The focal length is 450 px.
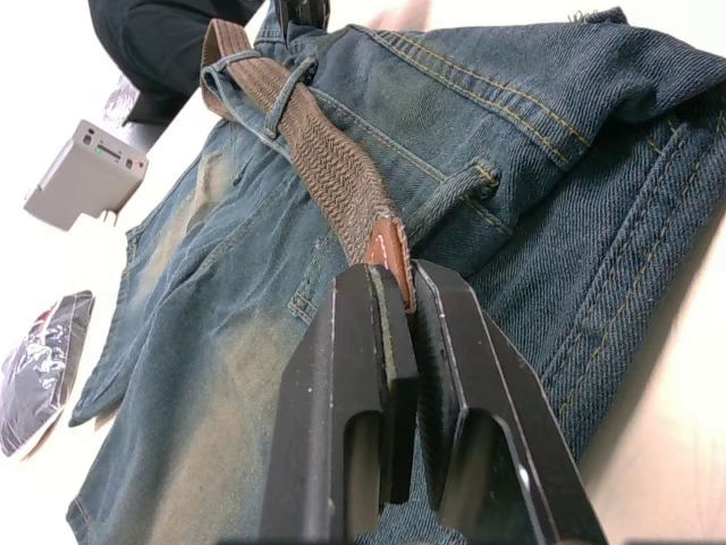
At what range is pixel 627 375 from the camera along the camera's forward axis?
0.384 feet

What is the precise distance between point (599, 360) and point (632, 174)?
5.5 cm

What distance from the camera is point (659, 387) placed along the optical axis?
4.42 inches

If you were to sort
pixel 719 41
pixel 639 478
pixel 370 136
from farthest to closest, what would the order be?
pixel 370 136 → pixel 719 41 → pixel 639 478

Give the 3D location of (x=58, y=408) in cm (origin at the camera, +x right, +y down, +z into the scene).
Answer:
(-31.0, 14.2, 45.7)

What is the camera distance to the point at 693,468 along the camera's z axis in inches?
3.97

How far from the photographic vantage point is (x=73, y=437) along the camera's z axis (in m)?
0.417

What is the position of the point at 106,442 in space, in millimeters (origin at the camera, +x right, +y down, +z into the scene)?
(-172, 116, 301)

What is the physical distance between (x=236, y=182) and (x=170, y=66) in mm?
607

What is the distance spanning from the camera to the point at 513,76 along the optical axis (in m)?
0.160

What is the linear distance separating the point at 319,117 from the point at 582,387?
14.5cm

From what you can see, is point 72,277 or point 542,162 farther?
point 72,277

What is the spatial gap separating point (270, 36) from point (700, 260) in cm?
28.8

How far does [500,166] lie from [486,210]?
0.050 feet

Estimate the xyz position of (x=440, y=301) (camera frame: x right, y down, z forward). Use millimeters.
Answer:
(13, 5, 72)

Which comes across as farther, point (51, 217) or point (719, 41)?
point (51, 217)

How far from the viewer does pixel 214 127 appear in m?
0.443

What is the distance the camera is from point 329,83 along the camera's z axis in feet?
0.811

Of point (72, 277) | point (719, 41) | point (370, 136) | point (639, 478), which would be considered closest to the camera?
point (639, 478)

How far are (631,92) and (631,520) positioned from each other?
112mm

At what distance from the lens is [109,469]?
29.6 cm

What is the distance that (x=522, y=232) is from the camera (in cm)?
14.3
